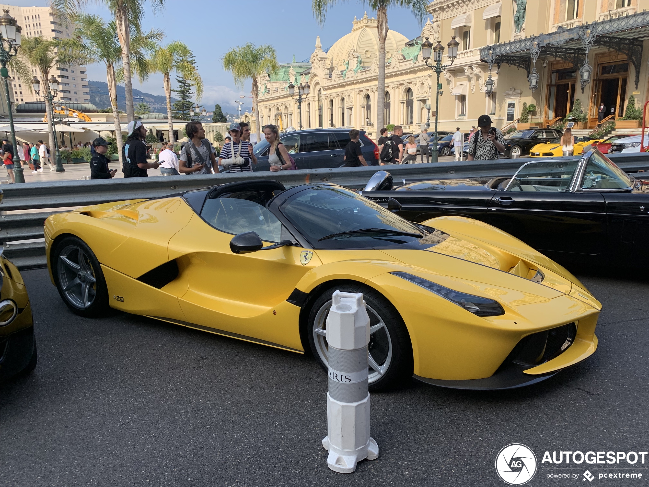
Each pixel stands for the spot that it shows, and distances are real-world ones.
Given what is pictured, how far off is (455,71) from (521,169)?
1607 inches

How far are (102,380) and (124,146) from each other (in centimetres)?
517

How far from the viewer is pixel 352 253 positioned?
3.02 m

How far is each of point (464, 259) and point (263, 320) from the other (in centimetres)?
134

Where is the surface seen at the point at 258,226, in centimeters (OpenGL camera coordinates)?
(-47, 12, -345)

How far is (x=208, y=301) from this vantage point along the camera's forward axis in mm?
3422

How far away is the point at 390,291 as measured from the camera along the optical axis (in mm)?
2625

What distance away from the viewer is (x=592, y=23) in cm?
2786

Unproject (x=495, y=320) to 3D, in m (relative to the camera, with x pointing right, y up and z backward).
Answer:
(0.86, -0.39, -2.45)

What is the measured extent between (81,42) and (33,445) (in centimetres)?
3338

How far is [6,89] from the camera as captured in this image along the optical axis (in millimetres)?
16250

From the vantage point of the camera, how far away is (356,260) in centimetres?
287

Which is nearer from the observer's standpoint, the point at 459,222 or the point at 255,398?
the point at 255,398

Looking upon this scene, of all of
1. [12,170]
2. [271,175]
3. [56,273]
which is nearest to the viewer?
[56,273]

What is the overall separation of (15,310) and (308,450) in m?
1.82

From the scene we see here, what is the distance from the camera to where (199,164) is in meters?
7.16

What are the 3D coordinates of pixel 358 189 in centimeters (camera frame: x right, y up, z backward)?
(49, 77, -705)

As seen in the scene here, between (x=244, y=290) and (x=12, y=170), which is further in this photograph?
(x=12, y=170)

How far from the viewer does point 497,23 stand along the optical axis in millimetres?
39344

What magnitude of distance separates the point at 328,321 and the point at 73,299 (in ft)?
10.1

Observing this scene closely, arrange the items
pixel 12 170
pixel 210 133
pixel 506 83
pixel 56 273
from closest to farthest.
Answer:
pixel 56 273 → pixel 12 170 → pixel 506 83 → pixel 210 133

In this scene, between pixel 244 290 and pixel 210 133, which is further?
pixel 210 133

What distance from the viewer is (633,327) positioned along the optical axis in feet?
12.0
